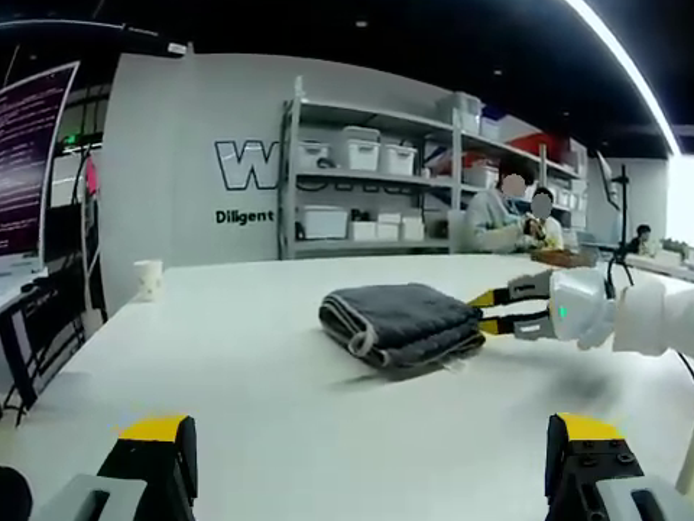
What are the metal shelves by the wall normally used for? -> They are used for storing things such as bins and boxes.
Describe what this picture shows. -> A robot gripper is at the edge of a folded dark grey cloth on a white table, with a white cup to the left and people and metal shelves holding white bins in the background.
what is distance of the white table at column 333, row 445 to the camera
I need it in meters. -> roughly 0.2 meters
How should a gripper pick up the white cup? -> Grip it gently around the sides and keep it upright so it isn't crushed or tipped over.
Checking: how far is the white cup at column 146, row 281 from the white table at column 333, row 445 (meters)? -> roughly 0.6 meters
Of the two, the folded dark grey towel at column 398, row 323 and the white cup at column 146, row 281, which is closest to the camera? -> the folded dark grey towel
